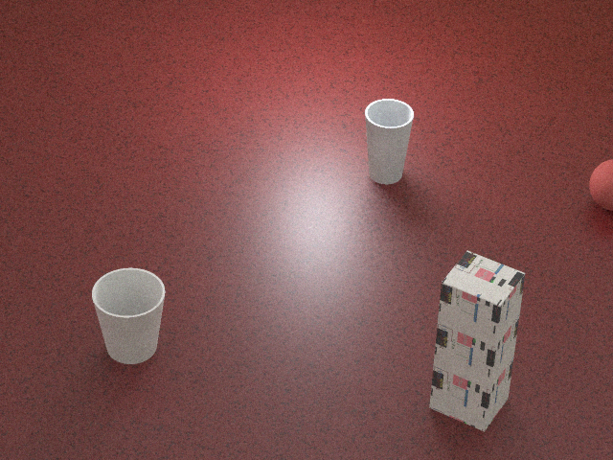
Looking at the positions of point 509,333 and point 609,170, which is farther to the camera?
point 609,170

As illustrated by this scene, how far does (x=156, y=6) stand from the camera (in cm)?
284.3

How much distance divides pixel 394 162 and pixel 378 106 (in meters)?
0.082

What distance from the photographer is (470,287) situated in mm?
2027

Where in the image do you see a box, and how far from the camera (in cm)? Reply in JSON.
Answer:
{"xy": [476, 339], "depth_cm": 205.8}

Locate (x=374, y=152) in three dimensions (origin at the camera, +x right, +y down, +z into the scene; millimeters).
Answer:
(97, -109, 2471)

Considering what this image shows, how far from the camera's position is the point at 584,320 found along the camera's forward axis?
229.9 centimetres

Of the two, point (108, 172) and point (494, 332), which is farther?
point (108, 172)

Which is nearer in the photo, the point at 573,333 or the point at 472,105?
the point at 573,333

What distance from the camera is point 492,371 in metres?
2.077

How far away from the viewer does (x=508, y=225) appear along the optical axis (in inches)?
96.16

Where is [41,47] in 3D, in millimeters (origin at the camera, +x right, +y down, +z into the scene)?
(-417, -288, 2748)

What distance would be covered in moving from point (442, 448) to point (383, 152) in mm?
510

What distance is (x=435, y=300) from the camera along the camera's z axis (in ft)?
7.620

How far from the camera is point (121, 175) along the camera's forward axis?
2509mm

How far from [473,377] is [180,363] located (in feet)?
1.256

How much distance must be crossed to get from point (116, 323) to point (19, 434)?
17.9 centimetres

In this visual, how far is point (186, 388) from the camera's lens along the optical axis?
219.0 cm
